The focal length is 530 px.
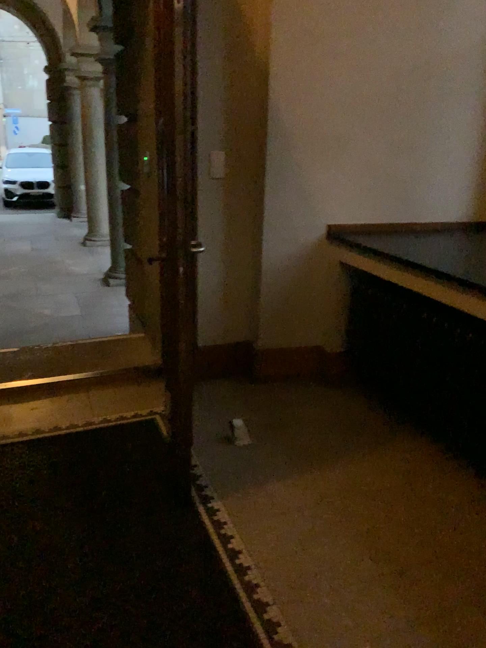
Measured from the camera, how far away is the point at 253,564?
6.09 ft

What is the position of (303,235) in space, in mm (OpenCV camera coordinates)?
(351, -463, 3039)

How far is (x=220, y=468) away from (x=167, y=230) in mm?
1144

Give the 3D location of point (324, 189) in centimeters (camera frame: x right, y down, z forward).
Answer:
(46, -71, 298)

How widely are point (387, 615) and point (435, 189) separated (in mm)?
2316

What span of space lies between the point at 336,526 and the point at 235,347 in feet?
4.78

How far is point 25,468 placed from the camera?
2.36m

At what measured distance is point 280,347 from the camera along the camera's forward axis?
3230 mm

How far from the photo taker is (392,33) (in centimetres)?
277

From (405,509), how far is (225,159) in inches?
76.8

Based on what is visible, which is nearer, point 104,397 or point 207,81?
point 207,81

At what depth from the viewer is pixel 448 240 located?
3.23 meters

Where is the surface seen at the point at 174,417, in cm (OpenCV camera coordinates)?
(-26, 39, 206)

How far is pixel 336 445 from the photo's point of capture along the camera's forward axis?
260cm

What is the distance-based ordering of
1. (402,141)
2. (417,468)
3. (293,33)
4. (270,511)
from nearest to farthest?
(270,511) → (417,468) → (293,33) → (402,141)

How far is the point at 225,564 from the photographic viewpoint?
186 centimetres

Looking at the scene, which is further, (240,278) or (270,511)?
(240,278)

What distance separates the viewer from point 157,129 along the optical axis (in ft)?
5.65

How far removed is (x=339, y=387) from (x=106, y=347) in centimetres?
155

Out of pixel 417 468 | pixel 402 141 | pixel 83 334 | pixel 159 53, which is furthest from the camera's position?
pixel 83 334

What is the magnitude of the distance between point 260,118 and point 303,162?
33 centimetres

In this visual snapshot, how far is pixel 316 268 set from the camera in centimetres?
312

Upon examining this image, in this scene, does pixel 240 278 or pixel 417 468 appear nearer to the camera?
pixel 417 468
